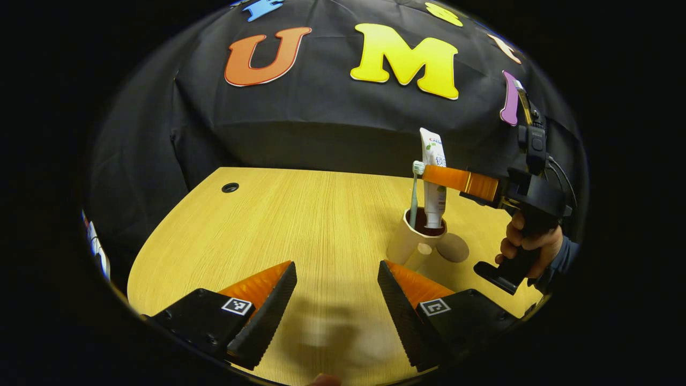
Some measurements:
measured depth of pixel <425, 116>: 43.4 centimetres
sensor-to-pixel <235, 194> distance: 39.5 centimetres
the black cloth wall @ <322, 134> z-depth: 48.0 centimetres
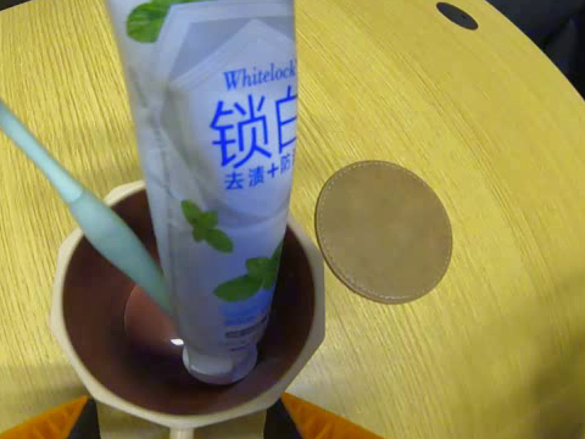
measured depth of the round coaster @ <383, 231>: 25.5 centimetres
sensor-to-pixel <339, 284> distance: 23.3 centimetres
pixel <439, 14> z-depth: 40.1 centimetres
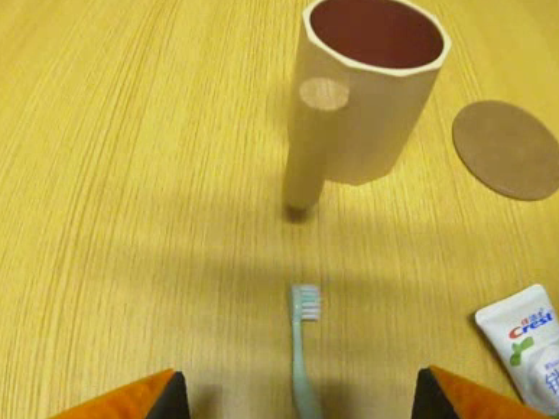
measured depth of pixel <526, 104>: 29.4 centimetres
sensor-to-pixel <286, 191> distance: 22.0 centimetres
pixel <263, 188> z-depth: 24.2 centimetres
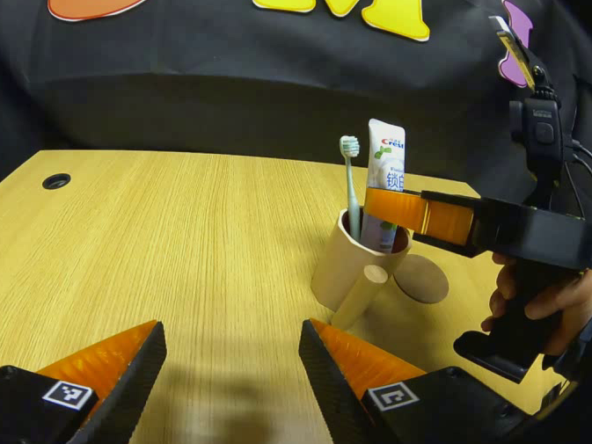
measured depth of the coaster @ <420, 279>: 34.5 centimetres
sensor-to-handle @ <358, 297> distance: 22.0 centimetres
the toothpaste @ <385, 183> z-depth: 23.9 centimetres
